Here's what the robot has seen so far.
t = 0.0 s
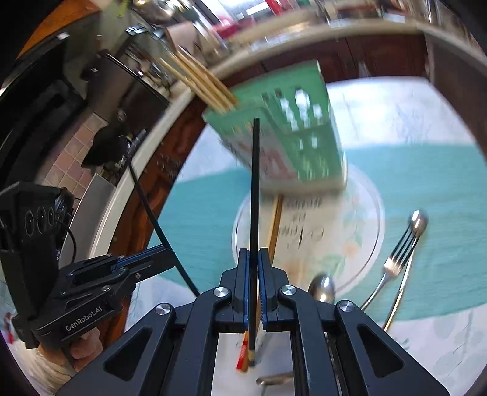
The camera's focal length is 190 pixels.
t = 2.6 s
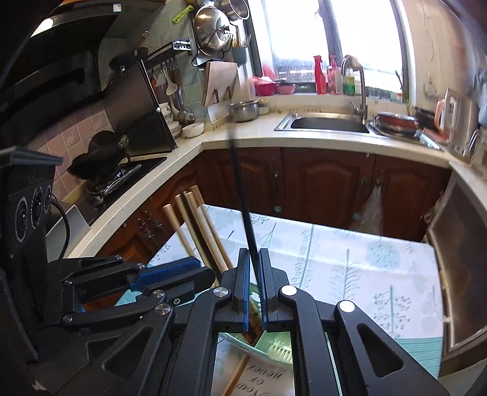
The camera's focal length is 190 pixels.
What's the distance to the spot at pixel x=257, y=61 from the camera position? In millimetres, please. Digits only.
1007
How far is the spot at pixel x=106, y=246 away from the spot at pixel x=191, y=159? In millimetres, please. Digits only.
478
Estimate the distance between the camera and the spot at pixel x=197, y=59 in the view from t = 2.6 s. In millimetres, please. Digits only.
657
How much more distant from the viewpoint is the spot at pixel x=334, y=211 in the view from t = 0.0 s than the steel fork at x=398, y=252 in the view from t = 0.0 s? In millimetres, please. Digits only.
67
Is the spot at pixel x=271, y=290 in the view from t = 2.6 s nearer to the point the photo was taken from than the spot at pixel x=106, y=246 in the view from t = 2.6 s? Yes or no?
yes
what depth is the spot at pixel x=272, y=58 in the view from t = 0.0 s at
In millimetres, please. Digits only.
567
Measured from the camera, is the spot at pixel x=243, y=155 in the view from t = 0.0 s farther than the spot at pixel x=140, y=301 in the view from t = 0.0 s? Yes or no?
no
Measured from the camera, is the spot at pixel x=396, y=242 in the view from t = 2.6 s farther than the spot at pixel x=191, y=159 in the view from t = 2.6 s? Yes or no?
no
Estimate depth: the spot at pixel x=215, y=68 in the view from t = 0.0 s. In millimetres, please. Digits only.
741
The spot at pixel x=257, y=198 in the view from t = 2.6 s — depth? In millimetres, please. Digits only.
871
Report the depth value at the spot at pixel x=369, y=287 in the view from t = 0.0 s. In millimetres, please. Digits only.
154
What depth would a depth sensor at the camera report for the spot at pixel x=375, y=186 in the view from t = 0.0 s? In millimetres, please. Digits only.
201
